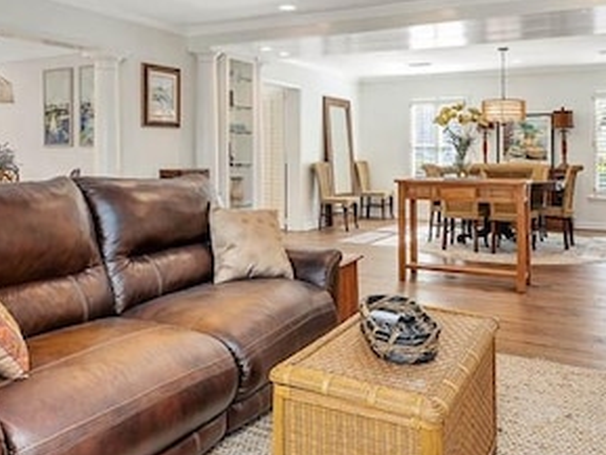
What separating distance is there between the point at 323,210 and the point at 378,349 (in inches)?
303

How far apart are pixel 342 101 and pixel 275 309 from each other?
7885mm

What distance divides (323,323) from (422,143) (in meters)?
7.93

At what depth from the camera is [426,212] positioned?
1049cm

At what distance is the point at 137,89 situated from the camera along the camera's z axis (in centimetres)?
567

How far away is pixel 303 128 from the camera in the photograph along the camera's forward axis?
910 centimetres

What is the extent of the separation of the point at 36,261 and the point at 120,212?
546 mm

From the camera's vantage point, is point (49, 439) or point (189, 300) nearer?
point (49, 439)

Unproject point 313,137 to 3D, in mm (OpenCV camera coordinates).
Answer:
(150, -1373, 9439)

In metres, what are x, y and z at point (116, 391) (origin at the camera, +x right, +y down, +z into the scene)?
(-0.54, 0.47, 1.86)

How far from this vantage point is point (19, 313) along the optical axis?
7.48ft

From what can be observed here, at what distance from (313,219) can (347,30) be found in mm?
4263

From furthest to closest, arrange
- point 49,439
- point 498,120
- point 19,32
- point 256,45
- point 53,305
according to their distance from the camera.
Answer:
point 498,120 → point 256,45 → point 19,32 → point 53,305 → point 49,439

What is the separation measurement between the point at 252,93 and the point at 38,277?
4.79 metres

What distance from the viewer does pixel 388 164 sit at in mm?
10819

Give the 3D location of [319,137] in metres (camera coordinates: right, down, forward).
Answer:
(0.25, -1.40, 9.63)

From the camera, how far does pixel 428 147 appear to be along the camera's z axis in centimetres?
1043

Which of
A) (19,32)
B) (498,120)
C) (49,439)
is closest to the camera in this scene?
(49,439)

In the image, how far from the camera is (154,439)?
1947 mm

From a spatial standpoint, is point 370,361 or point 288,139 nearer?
point 370,361

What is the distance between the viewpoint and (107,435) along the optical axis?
70.0 inches

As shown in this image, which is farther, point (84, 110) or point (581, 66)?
point (581, 66)

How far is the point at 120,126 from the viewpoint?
5497 millimetres
